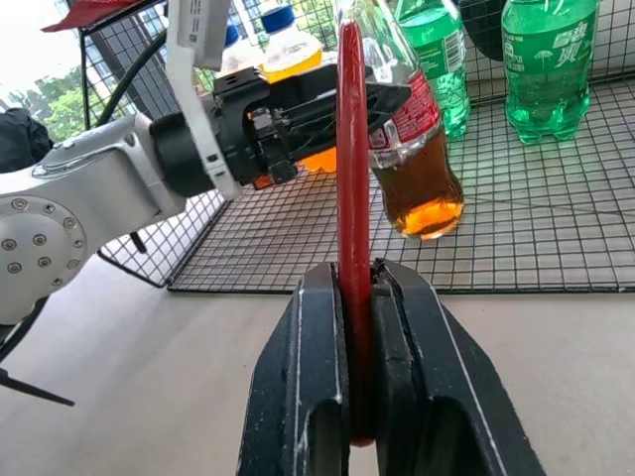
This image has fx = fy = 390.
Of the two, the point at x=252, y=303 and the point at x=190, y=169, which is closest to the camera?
The point at x=190, y=169.
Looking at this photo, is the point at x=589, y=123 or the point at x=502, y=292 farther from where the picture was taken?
The point at x=589, y=123.
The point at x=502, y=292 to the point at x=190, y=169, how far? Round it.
19 cm.
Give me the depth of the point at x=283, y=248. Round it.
34 cm.
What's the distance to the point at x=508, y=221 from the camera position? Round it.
27 cm.
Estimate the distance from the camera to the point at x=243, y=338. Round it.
28 cm.
